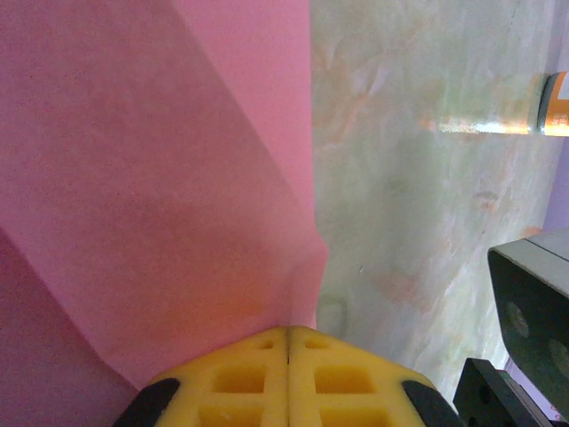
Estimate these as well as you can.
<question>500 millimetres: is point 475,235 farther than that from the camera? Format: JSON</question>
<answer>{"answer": false}</answer>
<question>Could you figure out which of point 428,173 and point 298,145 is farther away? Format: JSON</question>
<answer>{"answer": "point 428,173"}</answer>
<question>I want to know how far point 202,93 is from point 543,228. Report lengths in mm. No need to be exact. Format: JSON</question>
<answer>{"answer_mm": 626}</answer>
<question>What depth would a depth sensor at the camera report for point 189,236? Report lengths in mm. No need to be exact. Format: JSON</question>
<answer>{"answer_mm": 68}</answer>
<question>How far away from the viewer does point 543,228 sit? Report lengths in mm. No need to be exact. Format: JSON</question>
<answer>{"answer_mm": 531}</answer>
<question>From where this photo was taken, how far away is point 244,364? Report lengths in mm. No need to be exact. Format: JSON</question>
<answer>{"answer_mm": 71}</answer>
